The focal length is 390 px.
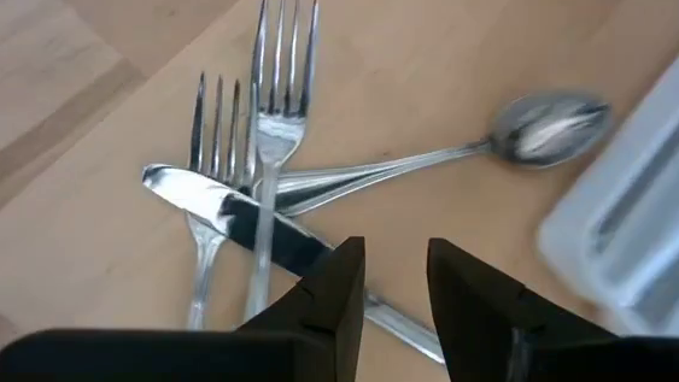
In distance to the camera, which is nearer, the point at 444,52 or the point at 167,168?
the point at 167,168

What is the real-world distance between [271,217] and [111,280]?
0.07 metres

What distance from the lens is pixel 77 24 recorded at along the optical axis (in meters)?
0.17

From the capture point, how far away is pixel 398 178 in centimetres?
19.0

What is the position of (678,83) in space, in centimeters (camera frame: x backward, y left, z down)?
(-19.3, -17.3, -5.5)

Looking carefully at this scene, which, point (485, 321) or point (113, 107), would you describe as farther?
point (113, 107)

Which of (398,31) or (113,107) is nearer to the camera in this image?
(113,107)

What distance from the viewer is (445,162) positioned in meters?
0.20

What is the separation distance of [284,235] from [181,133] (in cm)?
6.4

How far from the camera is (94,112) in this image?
0.17 meters

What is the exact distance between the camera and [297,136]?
18.2cm

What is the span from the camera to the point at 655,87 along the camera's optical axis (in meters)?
0.22

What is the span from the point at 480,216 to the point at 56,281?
194 mm

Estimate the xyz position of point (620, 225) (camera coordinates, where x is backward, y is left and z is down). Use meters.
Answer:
(-0.199, -0.146, 0.018)

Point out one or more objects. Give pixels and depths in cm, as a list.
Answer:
- spoon (550, 129): 20.0 cm
- knife (220, 213): 17.2 cm

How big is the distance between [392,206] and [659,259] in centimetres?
13.7

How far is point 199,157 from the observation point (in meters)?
0.17

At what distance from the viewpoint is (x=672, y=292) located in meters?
0.20
